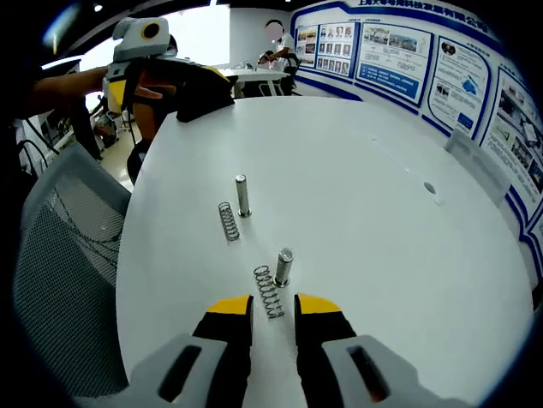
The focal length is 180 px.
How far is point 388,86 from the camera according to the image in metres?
1.59

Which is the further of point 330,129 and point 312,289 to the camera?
point 330,129

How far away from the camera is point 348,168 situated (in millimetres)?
314

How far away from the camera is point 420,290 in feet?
0.49

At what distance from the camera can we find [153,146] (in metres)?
0.38

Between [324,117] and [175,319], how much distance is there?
0.60m

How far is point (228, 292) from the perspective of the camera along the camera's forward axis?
6.23 inches

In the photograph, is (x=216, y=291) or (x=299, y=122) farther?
(x=299, y=122)

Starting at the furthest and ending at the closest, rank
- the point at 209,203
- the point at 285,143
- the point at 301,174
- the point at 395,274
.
the point at 285,143 → the point at 301,174 → the point at 209,203 → the point at 395,274

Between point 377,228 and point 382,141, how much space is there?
360 millimetres

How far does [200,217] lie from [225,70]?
11.072 feet

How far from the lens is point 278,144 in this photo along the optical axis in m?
0.37

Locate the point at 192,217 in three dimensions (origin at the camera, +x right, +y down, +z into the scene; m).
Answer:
(-0.105, 0.017, 0.224)

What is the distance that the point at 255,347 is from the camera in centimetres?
12.1

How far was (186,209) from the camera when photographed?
0.23 metres

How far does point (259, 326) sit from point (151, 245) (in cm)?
16.2

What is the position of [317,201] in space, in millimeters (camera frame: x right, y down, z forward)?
(64, -3, 249)

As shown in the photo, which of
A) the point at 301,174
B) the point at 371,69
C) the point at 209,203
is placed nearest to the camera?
the point at 209,203

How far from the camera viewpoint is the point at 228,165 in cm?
30.8

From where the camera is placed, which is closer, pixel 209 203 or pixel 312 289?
pixel 312 289

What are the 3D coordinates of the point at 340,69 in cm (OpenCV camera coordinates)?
(112.9, -226.7, 223.7)

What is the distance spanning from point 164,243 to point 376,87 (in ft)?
9.11

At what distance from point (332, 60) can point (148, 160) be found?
11.121ft
